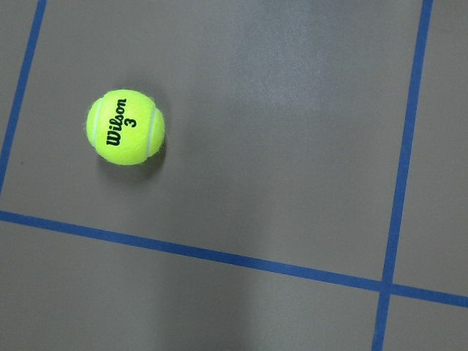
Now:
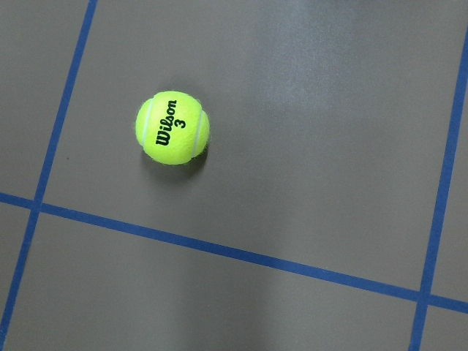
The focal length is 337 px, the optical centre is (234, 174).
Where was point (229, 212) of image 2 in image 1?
[190, 211]
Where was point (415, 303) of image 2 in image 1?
[378, 293]
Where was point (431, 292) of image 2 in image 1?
[393, 281]
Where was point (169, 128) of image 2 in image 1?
[119, 127]
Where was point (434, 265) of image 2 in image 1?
[395, 254]
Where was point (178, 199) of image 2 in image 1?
[138, 200]
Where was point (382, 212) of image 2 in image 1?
[342, 204]
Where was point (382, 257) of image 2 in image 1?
[344, 249]
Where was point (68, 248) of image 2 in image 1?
[26, 255]
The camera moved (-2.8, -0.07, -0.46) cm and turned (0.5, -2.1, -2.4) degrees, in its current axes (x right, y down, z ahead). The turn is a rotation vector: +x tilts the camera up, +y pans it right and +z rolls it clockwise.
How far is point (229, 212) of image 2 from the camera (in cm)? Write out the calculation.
Match in image 1: (190, 211)
Lens distortion: small
Without the rotation = (190, 211) rotated by (-0.5, 2.1, 2.4) degrees = (201, 212)
Parallax in x = 201 − 229 = -28 px
Pixels from centre = 201 − 234 = -33 px
Depth = (focal length × move right − pixels from centre × move ahead) / parallax = (337 × (-2.8) − (-33) × (-0.46)) / (-28) = (-943.6 − 15.18) / (-28) = -958.78 / (-28) = 34.2 cm
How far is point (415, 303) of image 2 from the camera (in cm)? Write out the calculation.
Match in image 1: (378, 293)
Lens distortion: small
Without the rotation = (378, 293) rotated by (-0.5, 2.1, 2.4) degrees = (388, 305)
Parallax in x = 388 − 415 = -27 px
Pixels from centre = 388 − 234 = 154 px
Depth = (focal length × move right − pixels from centre × move ahead) / parallax = (337 × (-2.8) − 154 × (-0.46)) / (-27) = (-943.6 − (-70.84)) / (-27) = -872.76 / (-27) = 32.3 cm
